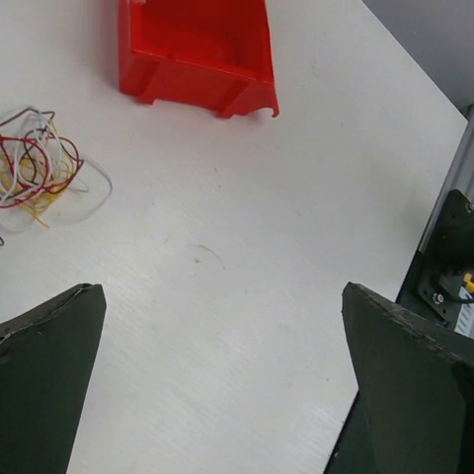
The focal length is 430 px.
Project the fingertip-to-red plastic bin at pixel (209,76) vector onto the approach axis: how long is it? Roughly 29.0 cm
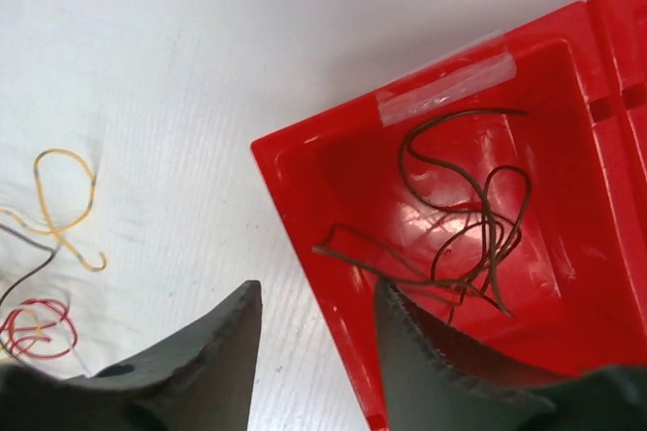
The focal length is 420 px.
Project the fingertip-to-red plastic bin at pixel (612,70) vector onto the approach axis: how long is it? Roughly 4.4 cm
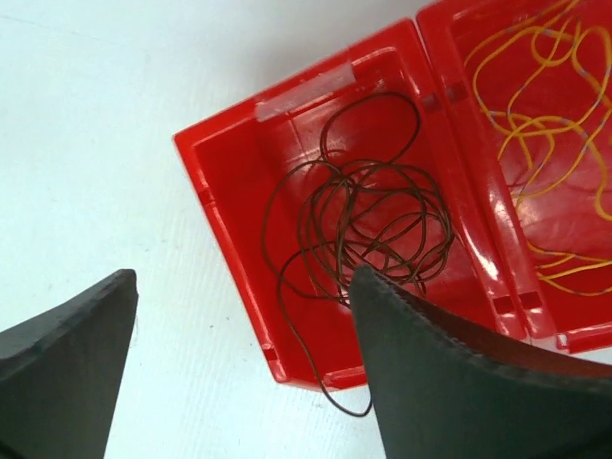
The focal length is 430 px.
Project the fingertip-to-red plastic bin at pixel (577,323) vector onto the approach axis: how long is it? Roughly 1.4 cm
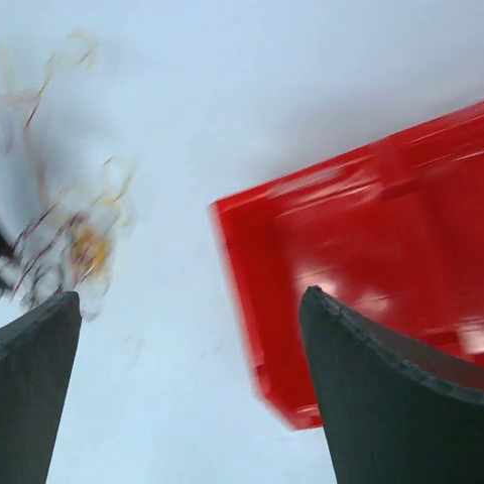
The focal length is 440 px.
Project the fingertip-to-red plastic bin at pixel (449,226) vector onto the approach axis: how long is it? Roughly 12.5 cm
